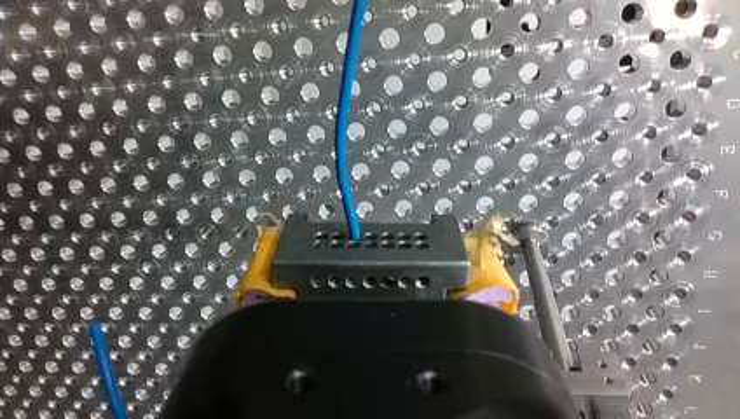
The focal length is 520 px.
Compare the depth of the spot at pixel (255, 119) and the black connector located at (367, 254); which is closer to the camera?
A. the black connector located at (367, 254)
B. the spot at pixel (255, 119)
A
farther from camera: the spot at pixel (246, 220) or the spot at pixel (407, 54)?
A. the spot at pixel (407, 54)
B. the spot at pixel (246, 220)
B
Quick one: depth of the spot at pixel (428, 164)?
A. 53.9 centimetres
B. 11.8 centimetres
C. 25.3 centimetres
C
